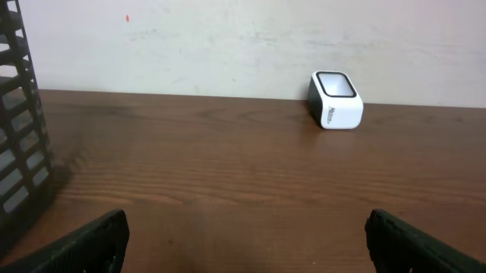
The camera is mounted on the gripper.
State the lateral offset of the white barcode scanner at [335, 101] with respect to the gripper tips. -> Around 17.6 cm to the right.
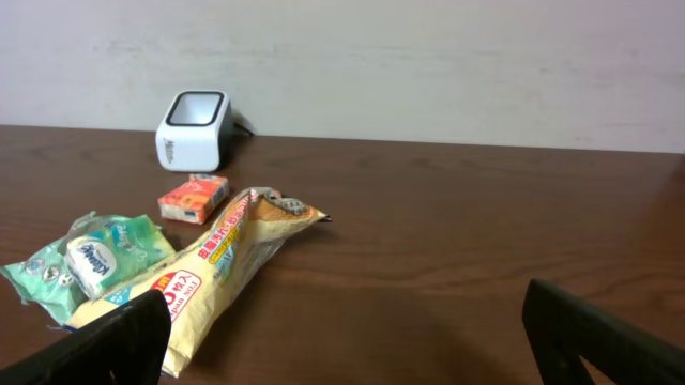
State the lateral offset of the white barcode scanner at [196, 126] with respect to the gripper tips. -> Around 20.0 cm to the left.
